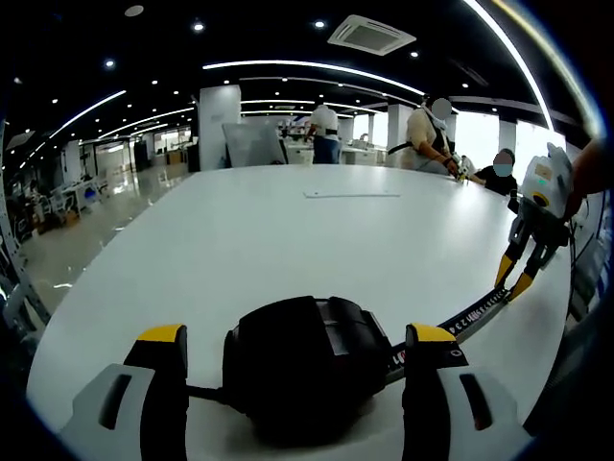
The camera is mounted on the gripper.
**Of the surface at <302, 106> and the surface at <263, 170>, which sits deeper in the scene?**
The surface at <302, 106> is the farther one.

**ok so the surface at <271, 109> and the surface at <403, 148>, which one is further away from the camera in this shot**
the surface at <271, 109>

**Depth estimate for the surface at <350, 133>, please.**
Close to 17.6 ft.

**Depth reading at the surface at <412, 108>?**
The surface at <412, 108> sits about 14.6 ft away.

**How far does the surface at <293, 127> lie from the point of view of this shot?**
The surface at <293, 127> sits about 16.0 ft away.

**The surface at <412, 108> from the surface at <350, 133>, distance?**
Best guess: 6.9 ft.

